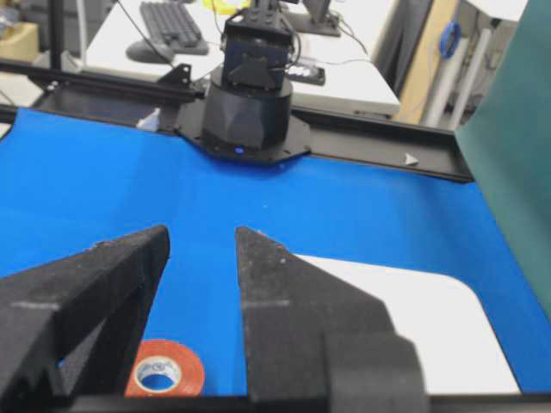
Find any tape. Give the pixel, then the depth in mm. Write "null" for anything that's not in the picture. 163,368, 431 mm
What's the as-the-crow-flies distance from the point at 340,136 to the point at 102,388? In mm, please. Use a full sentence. In the real scene, the point at 340,136 and the point at 102,388 are separated by 795 mm, point to point.
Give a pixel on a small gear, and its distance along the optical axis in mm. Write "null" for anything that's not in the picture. null
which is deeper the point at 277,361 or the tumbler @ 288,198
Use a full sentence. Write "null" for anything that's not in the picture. null
